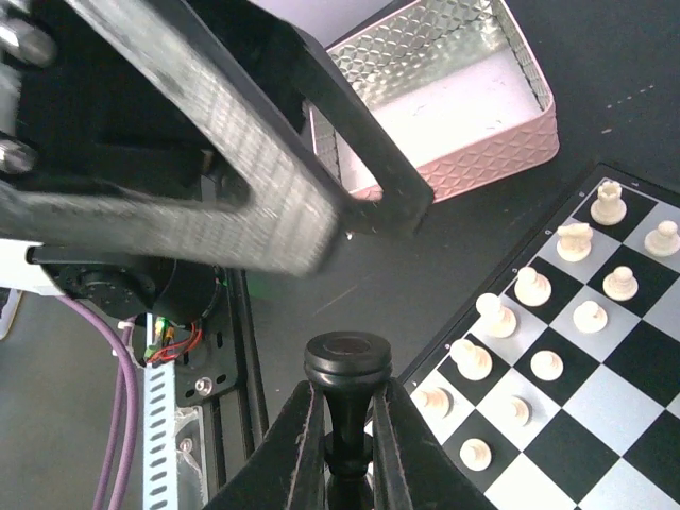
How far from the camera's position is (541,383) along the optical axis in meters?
0.227

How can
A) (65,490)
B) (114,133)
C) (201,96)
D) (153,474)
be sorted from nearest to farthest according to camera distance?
1. (201,96)
2. (114,133)
3. (153,474)
4. (65,490)

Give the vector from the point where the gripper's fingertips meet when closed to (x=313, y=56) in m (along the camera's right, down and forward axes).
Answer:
(-0.009, -0.092, 0.026)

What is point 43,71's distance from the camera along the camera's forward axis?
75mm

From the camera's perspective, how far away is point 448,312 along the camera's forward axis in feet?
0.931

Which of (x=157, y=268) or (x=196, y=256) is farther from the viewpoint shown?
(x=157, y=268)

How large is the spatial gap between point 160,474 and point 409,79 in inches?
16.57

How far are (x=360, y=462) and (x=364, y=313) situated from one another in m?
0.231

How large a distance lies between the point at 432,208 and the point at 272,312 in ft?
0.525

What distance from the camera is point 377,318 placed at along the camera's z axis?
0.309 meters

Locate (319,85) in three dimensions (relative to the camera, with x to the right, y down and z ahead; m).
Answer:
(-0.005, -0.050, 0.121)

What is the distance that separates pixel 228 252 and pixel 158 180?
0.047 meters

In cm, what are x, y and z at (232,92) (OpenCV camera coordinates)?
(-1.7, -2.6, 6.7)

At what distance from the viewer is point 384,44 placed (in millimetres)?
386

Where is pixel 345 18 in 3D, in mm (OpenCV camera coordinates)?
(13, -299, 519)

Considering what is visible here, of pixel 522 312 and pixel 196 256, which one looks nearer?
pixel 196 256

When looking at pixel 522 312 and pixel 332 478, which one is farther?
pixel 522 312

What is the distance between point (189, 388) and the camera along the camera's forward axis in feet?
1.180

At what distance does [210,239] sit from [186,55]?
32 mm

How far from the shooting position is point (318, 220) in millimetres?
70

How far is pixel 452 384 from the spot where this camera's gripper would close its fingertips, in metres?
0.174

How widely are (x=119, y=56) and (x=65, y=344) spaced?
531 millimetres

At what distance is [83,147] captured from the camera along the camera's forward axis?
0.087 metres

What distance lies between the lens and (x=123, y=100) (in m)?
0.089

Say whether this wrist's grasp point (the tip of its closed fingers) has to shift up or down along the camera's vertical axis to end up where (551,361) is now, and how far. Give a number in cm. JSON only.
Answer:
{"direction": "down", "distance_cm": 2.4}

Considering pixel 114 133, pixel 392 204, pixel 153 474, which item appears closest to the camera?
pixel 114 133

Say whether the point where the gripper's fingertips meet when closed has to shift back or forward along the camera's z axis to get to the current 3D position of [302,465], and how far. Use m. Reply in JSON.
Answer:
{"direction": "back", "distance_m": 0.038}
